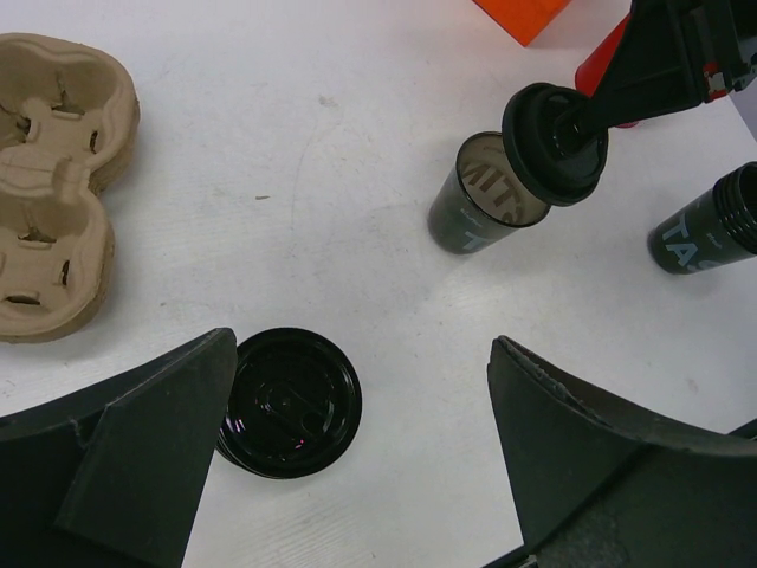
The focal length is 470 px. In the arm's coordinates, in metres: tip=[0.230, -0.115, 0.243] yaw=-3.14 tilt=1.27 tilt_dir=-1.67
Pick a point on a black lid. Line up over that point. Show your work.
Black lid: pixel (296, 402)
Where the gripper would land: (294, 403)
Offset right in the picture ≈ 0.001 m
Offset up in the picture ≈ 0.001 m
Picture right, in the arm's axes = (cos(yaw), sin(yaw)) = (cos(-3.14), sin(-3.14)) = (-1.000, -0.002)
Picture up, in the arm's axes = (-sin(yaw), cos(yaw)) = (0.002, -1.000)
Move = offset right * picture right + offset up * picture up = 0.001 * (-1.000, -0.002) + 0.001 * (0.002, -1.000) = (-0.001, -0.001) m
Target = tip + move = (0.230, -0.115) + (-0.001, -0.001) = (0.229, -0.116) m
Distance to move = sqrt((-0.001)^2 + (-0.001)^2) = 0.001 m
Lined up before the move (within 0.02 m)? 0.001 < 0.02, so yes
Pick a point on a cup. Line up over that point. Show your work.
Cup: pixel (481, 204)
Where the gripper would land: (294, 403)
Offset right in the picture ≈ 0.137 m
Offset up in the picture ≈ 0.165 m
Picture right, in the arm's axes = (cos(yaw), sin(yaw)) = (cos(-3.14), sin(-3.14)) = (-1.000, -0.002)
Picture up, in the arm's axes = (-sin(yaw), cos(yaw)) = (0.002, -1.000)
Move = offset right * picture right + offset up * picture up = 0.137 * (-1.000, -0.002) + 0.165 * (0.002, -1.000) = (-0.137, -0.165) m
Target = tip + move = (0.230, -0.115) + (-0.137, -0.165) = (0.093, -0.280) m
Distance to move = sqrt((-0.137)^2 + (-0.165)^2) = 0.214 m
Lined up before the move (within 0.02 m)? 0.214 >= 0.02, so no
